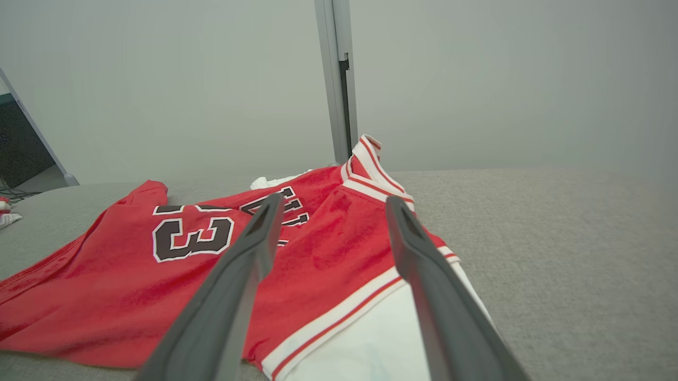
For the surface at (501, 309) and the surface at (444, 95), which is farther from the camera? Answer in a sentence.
The surface at (444, 95) is deeper.

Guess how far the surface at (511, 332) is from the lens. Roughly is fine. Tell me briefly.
About 16 cm.

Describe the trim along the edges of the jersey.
The trim is made of white bands with red stripes.

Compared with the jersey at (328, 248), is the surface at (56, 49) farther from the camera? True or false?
True

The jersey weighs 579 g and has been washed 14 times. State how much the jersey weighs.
The jersey weighs 579 g.

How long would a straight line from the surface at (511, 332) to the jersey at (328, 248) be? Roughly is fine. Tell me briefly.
About 14 cm.

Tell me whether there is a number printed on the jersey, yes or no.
Yes, there is.

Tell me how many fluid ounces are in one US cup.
There are 8 US fluid ounces in one US cup.

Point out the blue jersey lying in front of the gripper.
The jersey is red, not blue.

